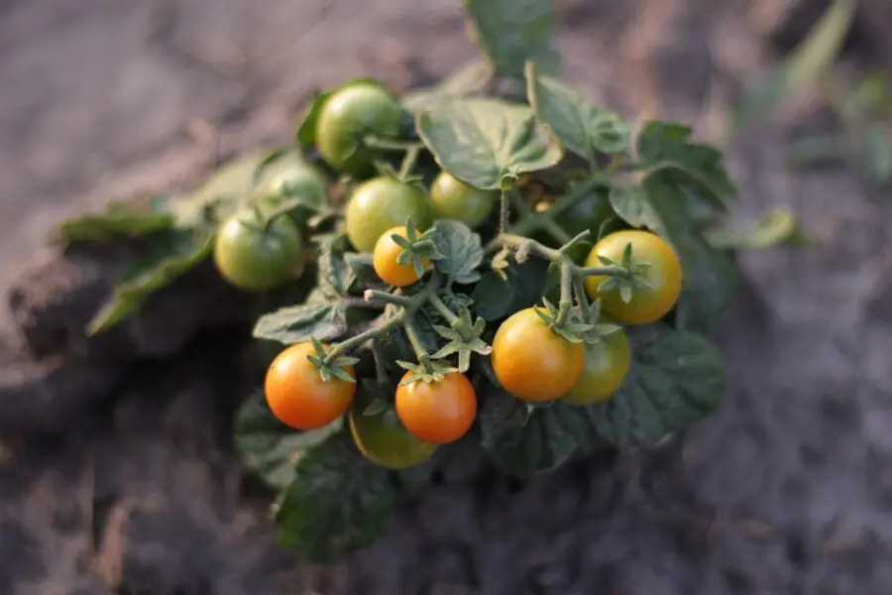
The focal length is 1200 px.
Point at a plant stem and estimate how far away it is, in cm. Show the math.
Pixel: (364, 337)
Endpoints: (323, 360), (404, 316)
Span in pixels = sqrt((404 - 323)^2 + (360 - 316)^2) = 92 px
Real span ≈ 2.5 cm
Depth = focal length * real span / span in pixels = 1200 * 2.5 / 92 = 32.6 cm
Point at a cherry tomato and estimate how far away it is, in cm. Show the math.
Pixel: (535, 358)
Endpoints: (498, 329), (571, 387)
Span in pixels = sqrt((571 - 498)^2 + (387 - 329)^2) = 93 px
Real span ≈ 2.5 cm
Depth = focal length * real span / span in pixels = 1200 * 2.5 / 93 = 32.3 cm
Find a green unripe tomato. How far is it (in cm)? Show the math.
Pixel: (355, 124)
Endpoints: (328, 163), (382, 87)
Span in pixels = sqrt((382 - 328)^2 + (163 - 87)^2) = 93 px
Real span ≈ 2.9 cm
Depth = focal length * real span / span in pixels = 1200 * 2.9 / 93 = 37.4 cm
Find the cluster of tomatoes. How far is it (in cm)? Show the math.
Pixel: (381, 234)
Endpoints: (226, 222), (626, 373)
Span in pixels = sqrt((626 - 226)^2 + (373 - 222)^2) = 428 px
Real span ≈ 12.1 cm
Depth = focal length * real span / span in pixels = 1200 * 12.1 / 428 = 33.9 cm
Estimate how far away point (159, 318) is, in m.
0.418
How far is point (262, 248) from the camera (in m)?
0.369
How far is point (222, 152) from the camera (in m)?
0.495
